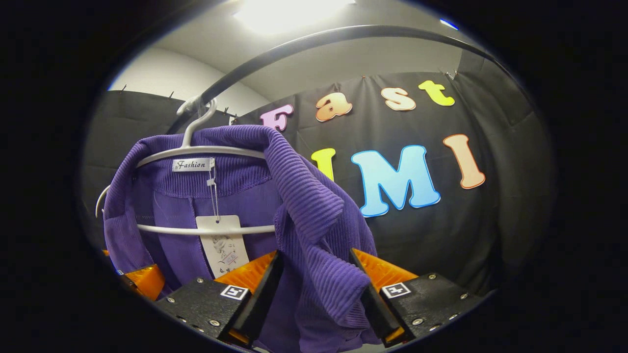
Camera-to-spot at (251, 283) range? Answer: 3.0 inches
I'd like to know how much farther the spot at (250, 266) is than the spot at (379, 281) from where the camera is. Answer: 1.1 inches
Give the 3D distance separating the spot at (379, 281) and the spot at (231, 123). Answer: 62.0 inches
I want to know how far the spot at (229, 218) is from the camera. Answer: 5.5 inches
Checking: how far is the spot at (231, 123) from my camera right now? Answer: 48.6 inches
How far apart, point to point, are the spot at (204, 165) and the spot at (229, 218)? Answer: 2.7 inches
